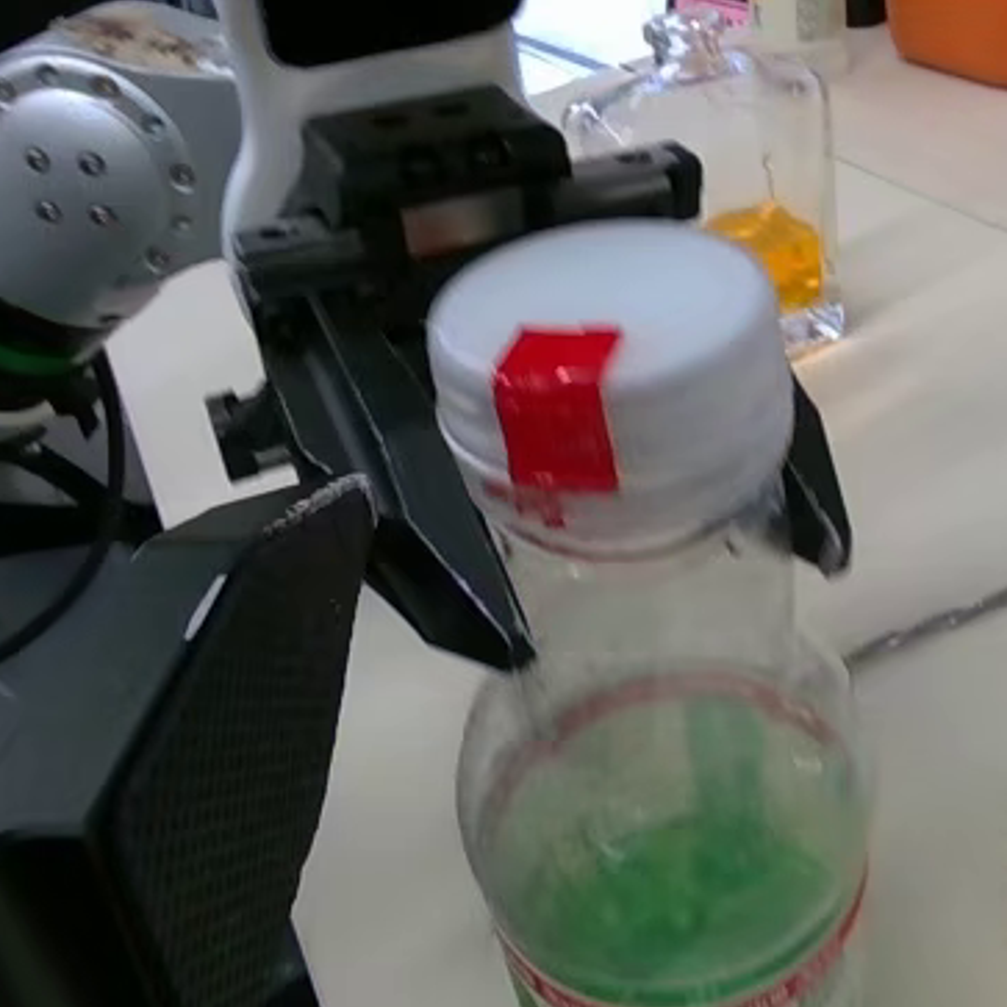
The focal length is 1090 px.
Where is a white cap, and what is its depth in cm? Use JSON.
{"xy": [644, 386], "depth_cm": 9.5}
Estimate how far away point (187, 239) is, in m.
0.25
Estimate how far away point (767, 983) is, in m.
0.15
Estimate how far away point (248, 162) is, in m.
0.18
